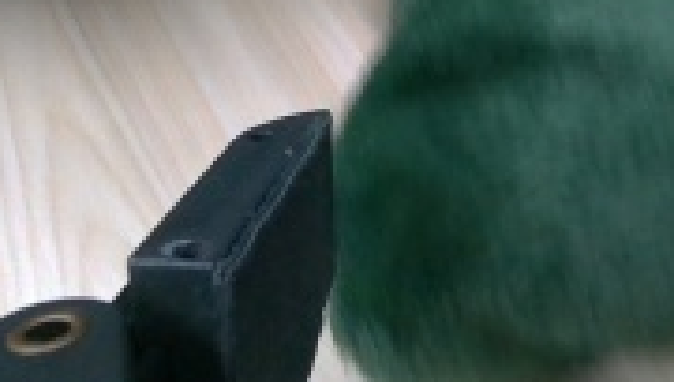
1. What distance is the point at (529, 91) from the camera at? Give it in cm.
About 12.9 cm
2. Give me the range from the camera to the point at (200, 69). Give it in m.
About 0.233 m
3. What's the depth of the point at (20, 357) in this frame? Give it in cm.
About 6.9 cm
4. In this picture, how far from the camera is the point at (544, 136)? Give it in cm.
About 12.8 cm
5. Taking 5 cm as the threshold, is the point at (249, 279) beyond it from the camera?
Yes
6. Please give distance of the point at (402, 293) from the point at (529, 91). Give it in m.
About 0.039 m
